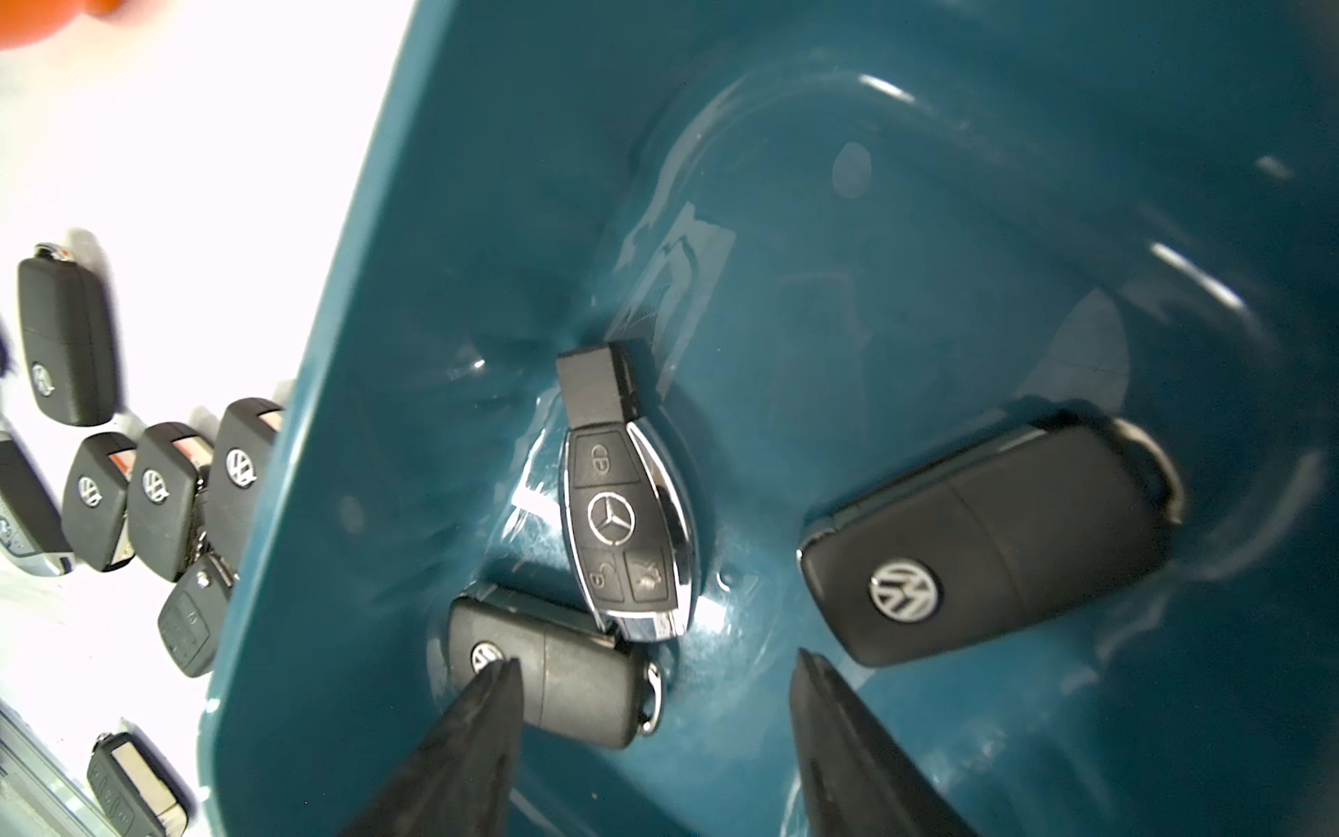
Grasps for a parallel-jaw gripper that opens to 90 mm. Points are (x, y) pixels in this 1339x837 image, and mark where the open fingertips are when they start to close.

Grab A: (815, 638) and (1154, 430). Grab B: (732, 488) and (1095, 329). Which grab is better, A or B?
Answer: A

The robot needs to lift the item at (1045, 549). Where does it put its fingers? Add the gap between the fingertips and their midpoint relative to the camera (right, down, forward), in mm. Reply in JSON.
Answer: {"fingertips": [[887, 425], [1018, 652]], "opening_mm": 56, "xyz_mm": [69, 26, 106]}

